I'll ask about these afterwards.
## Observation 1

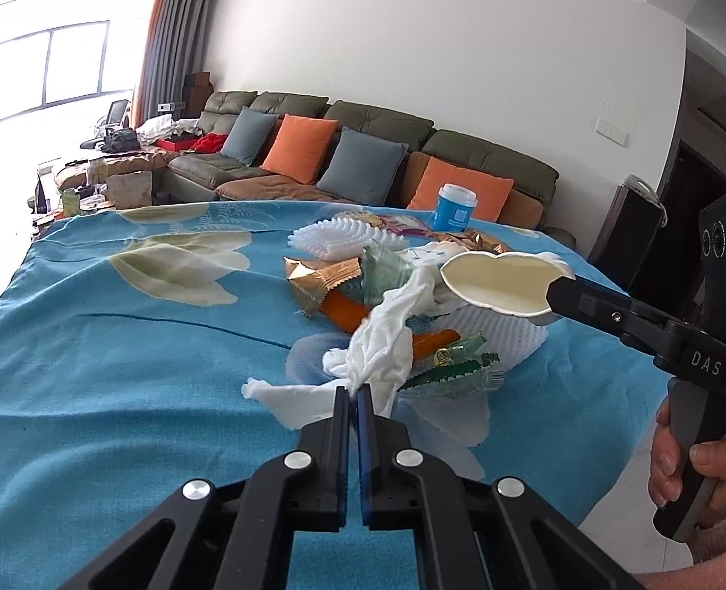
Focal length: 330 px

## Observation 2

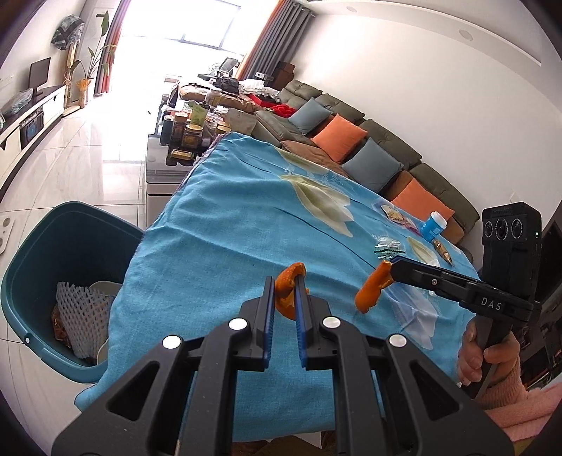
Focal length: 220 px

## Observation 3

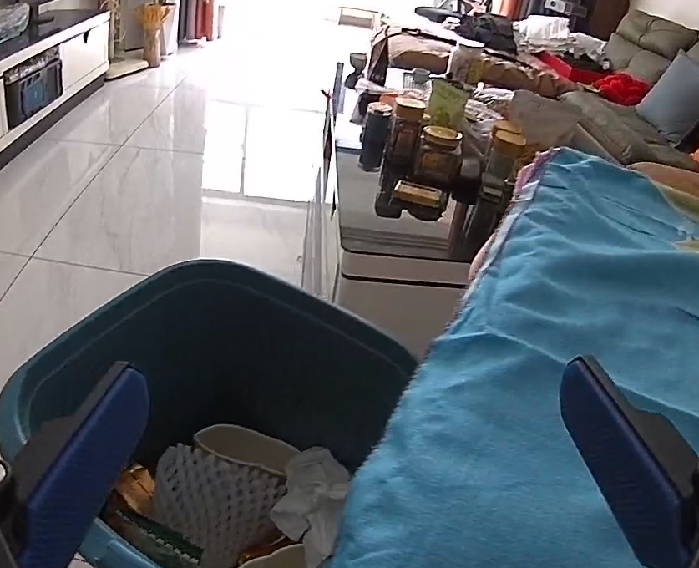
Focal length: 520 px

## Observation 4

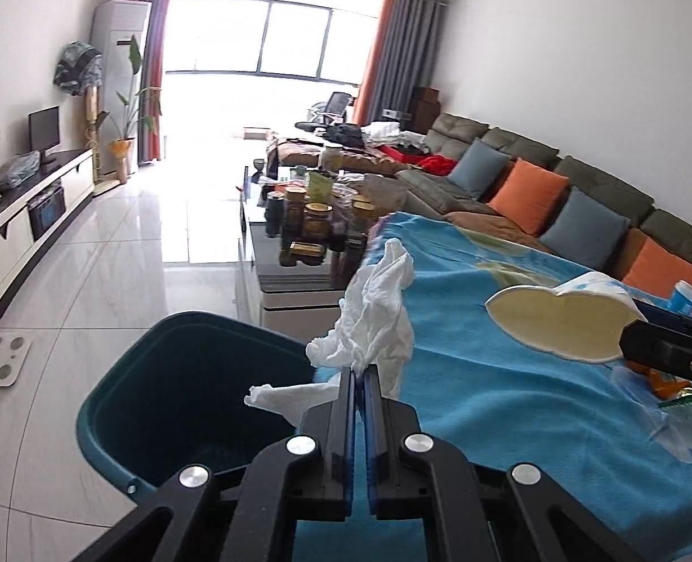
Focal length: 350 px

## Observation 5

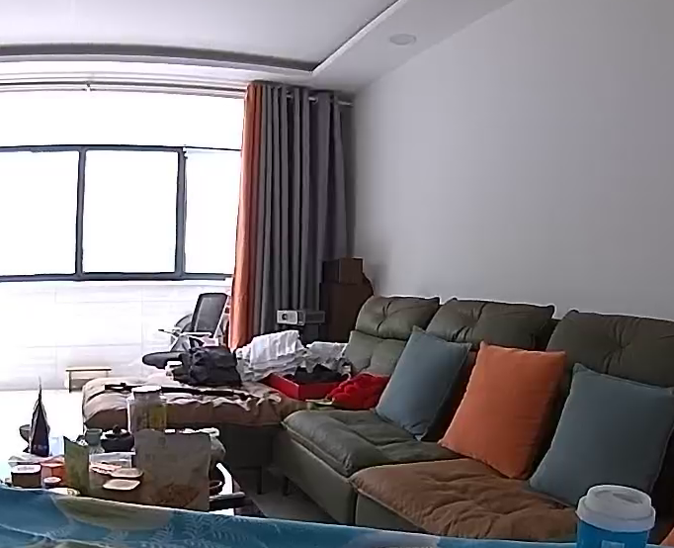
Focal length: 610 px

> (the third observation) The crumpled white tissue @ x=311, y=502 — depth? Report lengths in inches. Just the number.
12.6
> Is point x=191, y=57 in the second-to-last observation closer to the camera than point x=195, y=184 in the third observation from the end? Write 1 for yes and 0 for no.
0
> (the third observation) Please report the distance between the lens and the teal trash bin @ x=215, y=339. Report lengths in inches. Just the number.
13.2
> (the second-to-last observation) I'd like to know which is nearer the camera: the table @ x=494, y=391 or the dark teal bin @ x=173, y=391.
table
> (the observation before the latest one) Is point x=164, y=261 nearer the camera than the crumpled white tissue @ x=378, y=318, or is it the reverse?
crumpled white tissue @ x=378, y=318
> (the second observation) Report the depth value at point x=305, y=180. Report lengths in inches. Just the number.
15.5
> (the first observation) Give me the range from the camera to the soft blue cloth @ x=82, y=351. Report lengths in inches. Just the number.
6.2
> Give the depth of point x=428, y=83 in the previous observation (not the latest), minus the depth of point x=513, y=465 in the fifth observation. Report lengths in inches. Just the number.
69.6
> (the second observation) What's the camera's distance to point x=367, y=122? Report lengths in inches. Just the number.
73.0
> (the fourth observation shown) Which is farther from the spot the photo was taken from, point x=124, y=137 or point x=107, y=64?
point x=124, y=137
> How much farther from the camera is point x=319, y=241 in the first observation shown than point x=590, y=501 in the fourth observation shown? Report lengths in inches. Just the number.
5.2
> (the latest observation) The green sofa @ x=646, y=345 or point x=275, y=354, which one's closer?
green sofa @ x=646, y=345
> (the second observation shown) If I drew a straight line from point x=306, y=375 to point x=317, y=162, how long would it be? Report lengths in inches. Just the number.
62.0
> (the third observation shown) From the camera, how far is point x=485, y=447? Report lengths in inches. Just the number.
7.1
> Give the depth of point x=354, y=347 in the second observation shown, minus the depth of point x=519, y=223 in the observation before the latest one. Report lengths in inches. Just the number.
-71.3
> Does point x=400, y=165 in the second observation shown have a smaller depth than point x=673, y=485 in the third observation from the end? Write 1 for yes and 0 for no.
0
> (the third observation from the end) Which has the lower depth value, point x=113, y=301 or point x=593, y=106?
point x=113, y=301
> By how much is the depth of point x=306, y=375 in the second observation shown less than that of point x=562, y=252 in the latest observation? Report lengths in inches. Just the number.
87.6
